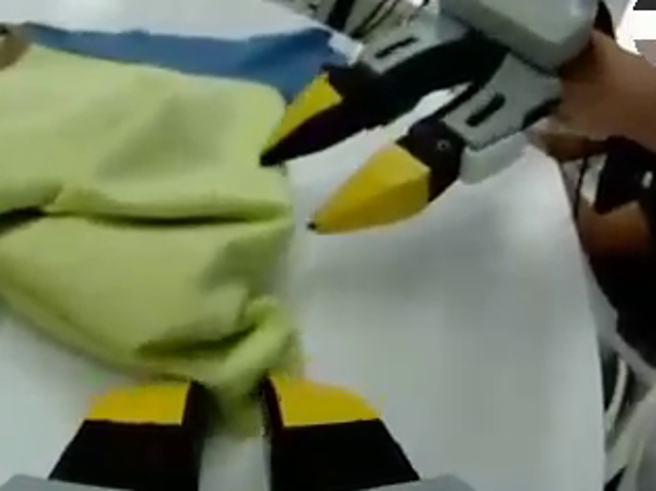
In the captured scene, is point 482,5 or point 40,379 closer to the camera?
point 40,379

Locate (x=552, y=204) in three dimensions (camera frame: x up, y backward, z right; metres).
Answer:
(0.032, -0.385, 0.218)

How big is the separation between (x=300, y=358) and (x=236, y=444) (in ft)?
0.13

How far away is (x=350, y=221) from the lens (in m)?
0.17

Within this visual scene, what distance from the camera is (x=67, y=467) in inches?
2.49

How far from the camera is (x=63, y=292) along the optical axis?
0.10 meters

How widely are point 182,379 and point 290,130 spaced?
4.80 inches

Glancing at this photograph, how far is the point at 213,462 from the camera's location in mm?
108

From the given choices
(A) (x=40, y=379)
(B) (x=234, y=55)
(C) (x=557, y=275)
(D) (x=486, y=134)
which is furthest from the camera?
(B) (x=234, y=55)

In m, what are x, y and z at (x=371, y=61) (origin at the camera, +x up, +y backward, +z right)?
(0.088, -0.203, 0.024)

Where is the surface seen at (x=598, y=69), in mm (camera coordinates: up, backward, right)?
(84, -190, 149)

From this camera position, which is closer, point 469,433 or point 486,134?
point 469,433

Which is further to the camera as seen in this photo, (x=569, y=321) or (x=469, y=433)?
(x=569, y=321)

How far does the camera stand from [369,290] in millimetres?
188

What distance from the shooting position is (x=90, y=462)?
6.6cm

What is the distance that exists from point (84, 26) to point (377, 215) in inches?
10.88

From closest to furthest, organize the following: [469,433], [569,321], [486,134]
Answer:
[469,433] < [486,134] < [569,321]

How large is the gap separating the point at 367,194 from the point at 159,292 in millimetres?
94

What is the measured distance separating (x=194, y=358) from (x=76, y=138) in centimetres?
7.6

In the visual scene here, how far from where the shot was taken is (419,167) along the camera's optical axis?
6.67 inches

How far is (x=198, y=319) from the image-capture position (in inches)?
4.12

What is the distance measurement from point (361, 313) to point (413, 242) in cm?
6.8

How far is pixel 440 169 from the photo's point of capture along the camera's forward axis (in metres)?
0.17
